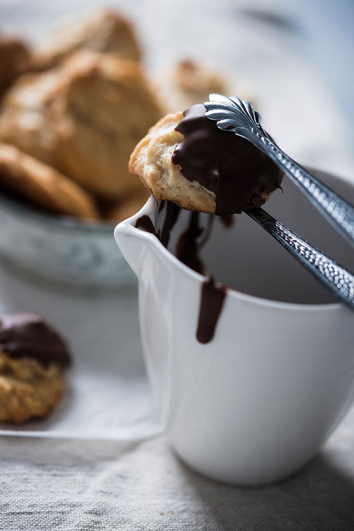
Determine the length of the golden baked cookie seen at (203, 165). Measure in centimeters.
around 4.8 cm
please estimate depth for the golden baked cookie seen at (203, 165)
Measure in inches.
around 9.9 in
